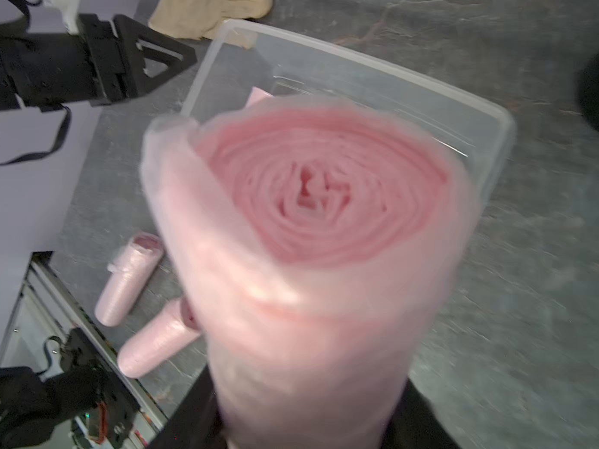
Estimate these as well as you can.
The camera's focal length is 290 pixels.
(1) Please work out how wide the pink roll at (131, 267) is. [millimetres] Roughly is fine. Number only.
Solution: 55
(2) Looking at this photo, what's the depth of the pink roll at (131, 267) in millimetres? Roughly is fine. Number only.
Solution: 405
